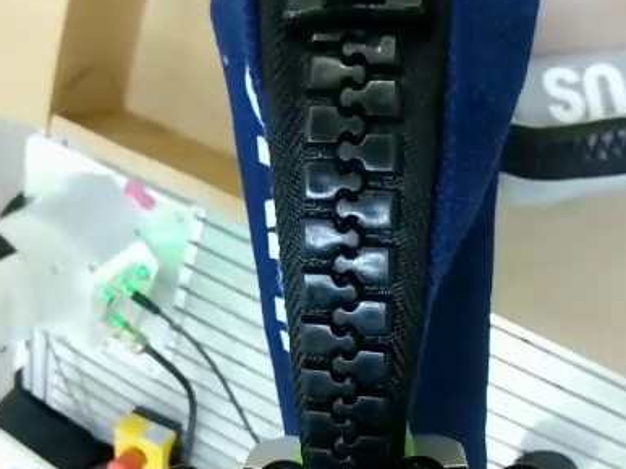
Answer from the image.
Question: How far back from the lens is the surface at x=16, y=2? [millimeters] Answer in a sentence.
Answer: The surface at x=16, y=2 appears at a camera distance of 341 millimeters.

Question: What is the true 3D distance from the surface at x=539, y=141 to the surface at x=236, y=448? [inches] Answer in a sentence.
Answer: The actual distance between the surface at x=539, y=141 and the surface at x=236, y=448 is close to 23 inches.

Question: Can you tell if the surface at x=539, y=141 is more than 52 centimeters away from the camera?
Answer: nope

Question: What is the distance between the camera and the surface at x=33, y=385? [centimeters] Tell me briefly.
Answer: The depth of the surface at x=33, y=385 is 83 centimeters.

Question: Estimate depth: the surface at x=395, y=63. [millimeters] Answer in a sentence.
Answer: Seen from the camera, the surface at x=395, y=63 lies at a depth of 81 millimeters.

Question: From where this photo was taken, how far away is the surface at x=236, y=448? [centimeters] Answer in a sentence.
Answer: From where the picture was taken, the surface at x=236, y=448 is about 70 centimeters away.

